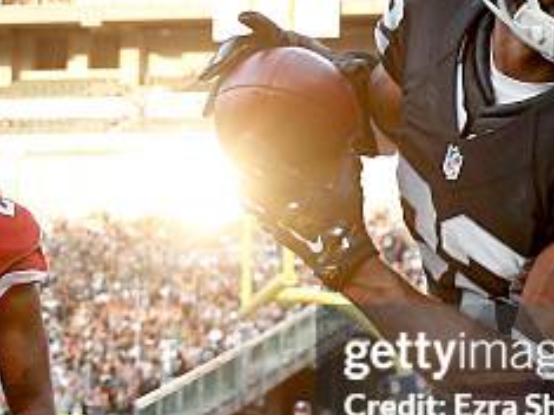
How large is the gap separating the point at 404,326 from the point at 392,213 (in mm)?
33456

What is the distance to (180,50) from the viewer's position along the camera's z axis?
167ft

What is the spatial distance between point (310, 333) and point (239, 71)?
85.3 ft

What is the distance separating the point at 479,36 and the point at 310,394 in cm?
2765

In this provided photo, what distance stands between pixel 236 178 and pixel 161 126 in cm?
4225

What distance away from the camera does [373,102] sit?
10.8ft

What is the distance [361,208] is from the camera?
10.3 feet

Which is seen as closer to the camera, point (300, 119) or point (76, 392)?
point (300, 119)

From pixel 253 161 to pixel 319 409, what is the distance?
2711 centimetres

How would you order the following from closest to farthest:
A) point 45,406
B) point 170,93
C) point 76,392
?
1. point 45,406
2. point 76,392
3. point 170,93

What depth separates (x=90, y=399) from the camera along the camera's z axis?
1077 inches

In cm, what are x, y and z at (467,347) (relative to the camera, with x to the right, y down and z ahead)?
(31, 23, 292)

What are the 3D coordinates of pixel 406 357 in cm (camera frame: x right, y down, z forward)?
(22, 25, 305)

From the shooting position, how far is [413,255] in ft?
96.1

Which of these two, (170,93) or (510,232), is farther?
(170,93)

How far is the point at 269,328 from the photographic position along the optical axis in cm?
2962

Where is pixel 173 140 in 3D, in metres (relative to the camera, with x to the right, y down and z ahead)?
(-2.55, -1.65, 44.06)

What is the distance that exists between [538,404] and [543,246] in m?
0.26

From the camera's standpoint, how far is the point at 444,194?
303 cm

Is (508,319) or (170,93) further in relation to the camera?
(170,93)

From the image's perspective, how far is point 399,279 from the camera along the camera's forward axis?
3.09 m

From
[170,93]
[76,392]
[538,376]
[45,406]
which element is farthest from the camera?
[170,93]

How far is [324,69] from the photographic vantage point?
123 inches
